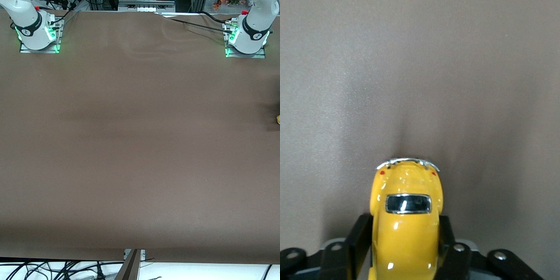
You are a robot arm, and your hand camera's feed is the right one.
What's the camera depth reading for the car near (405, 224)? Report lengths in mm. The camera sees the car near (405, 224) at a depth of 125 millimeters.
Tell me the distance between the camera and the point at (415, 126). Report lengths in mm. The distance between the camera and the point at (415, 126) comes out to 156 millimeters.
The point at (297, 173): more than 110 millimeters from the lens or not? Yes.
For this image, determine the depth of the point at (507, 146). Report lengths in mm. From the lens, the point at (507, 146) is about 165 millimeters away.
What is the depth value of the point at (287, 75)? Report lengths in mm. In camera coordinates, the point at (287, 75) has a depth of 145 millimeters.
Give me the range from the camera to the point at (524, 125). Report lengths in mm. The distance between the camera and the point at (524, 125) comes out to 166 millimeters.
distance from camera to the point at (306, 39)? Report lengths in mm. The point at (306, 39) has a depth from the camera of 145 millimeters.
